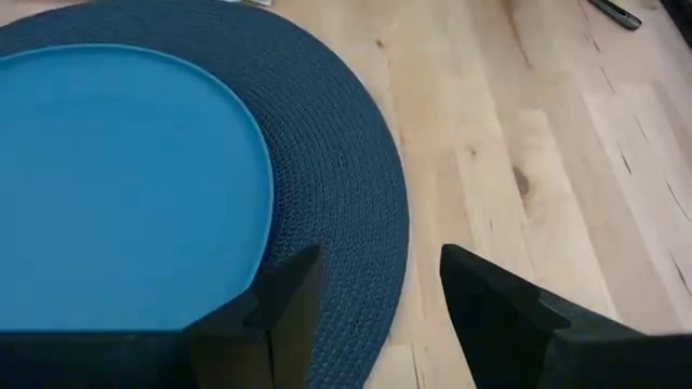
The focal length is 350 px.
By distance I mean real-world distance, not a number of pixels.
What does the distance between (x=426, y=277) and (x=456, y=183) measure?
7.8cm

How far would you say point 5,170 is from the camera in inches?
9.29

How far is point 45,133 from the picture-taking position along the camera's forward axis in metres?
0.250

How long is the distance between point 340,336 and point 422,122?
17.8cm

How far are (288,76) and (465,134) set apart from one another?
154 millimetres

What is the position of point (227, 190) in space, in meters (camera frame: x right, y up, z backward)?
(-0.081, 0.004, -0.237)

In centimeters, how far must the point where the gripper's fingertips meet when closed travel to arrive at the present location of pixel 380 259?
12.5

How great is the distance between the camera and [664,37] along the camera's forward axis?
0.360 m

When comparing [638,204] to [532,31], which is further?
[532,31]

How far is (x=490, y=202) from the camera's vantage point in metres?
0.261

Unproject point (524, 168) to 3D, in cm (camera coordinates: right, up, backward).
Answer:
(14.2, 2.2, -27.7)

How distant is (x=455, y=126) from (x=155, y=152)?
233 mm

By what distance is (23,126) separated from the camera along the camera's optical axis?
0.251 metres

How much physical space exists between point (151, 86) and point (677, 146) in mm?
441

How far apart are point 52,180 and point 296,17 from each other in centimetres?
23.9

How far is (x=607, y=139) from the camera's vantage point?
29.6cm

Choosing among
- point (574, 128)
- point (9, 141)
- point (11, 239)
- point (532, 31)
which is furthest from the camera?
point (532, 31)

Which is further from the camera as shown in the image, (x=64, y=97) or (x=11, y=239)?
(x=64, y=97)

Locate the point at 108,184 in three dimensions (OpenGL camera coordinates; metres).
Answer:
(-0.163, 0.008, -0.238)

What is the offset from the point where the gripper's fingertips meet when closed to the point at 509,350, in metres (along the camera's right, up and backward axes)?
(0.022, -0.012, 0.040)

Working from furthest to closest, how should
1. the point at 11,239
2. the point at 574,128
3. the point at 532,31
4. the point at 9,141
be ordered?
the point at 532,31
the point at 574,128
the point at 9,141
the point at 11,239

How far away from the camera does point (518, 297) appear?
2.73 inches

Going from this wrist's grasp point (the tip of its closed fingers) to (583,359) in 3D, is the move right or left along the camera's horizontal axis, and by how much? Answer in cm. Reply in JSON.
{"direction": "right", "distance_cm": 2.4}

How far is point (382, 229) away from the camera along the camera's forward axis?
240mm

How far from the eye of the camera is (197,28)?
0.991 ft

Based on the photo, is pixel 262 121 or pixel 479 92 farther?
pixel 479 92

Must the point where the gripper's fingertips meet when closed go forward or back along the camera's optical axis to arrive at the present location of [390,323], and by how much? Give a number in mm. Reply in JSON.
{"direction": "forward", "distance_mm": 106}
